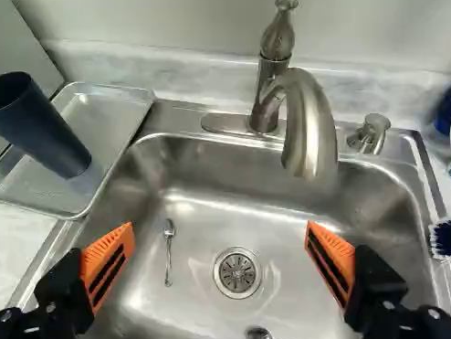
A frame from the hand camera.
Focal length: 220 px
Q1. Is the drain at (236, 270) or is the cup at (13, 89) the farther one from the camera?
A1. The drain.

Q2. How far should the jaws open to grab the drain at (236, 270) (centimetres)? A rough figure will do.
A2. 11 cm.

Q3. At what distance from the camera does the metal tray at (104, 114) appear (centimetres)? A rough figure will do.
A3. 50 cm.

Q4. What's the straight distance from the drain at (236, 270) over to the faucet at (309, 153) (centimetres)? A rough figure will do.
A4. 41 cm.

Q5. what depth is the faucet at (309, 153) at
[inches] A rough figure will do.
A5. 8 in.

